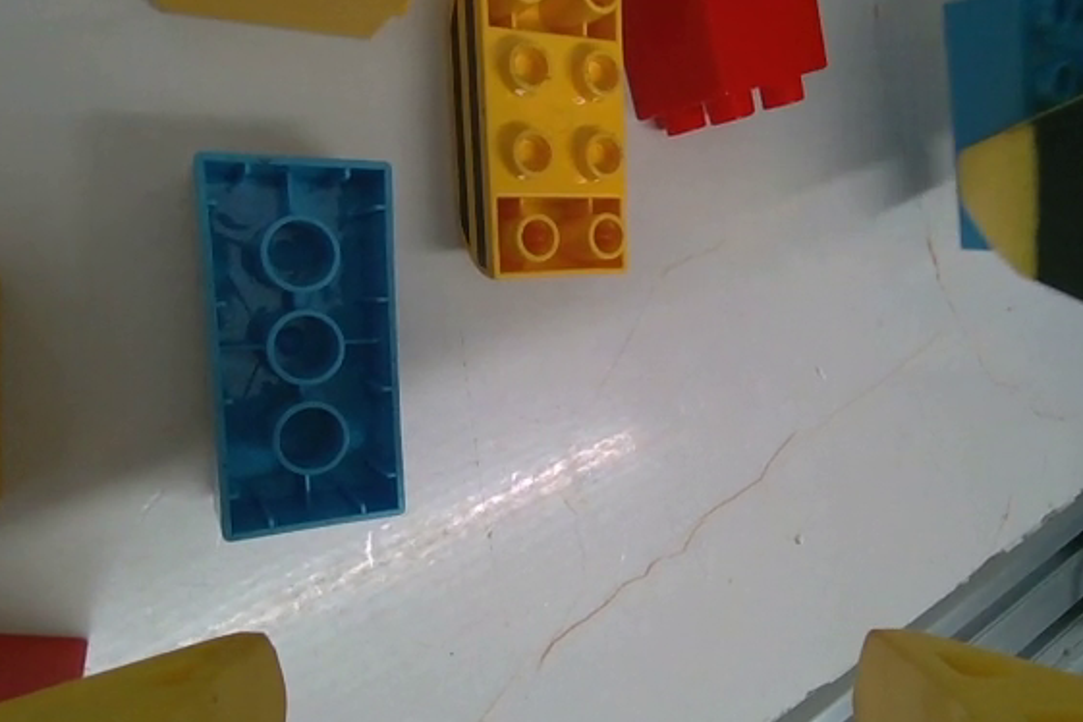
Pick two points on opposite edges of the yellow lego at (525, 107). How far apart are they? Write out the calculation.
Physical size: about 3.5 cm
Edge pixels: (454, 107), (626, 107)
Apparent size = 626 - 454 = 172 px
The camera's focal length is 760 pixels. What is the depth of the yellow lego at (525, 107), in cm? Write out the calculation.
Depth = focal length * physical size / apparent size = 760 * 3.5 / 172 = 15.5 cm
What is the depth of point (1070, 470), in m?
0.297
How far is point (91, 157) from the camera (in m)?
0.131
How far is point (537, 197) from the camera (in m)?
0.152
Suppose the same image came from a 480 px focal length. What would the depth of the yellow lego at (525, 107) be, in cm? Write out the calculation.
Depth = focal length * physical size / apparent size = 480 * 3.5 / 172 = 9.8 cm
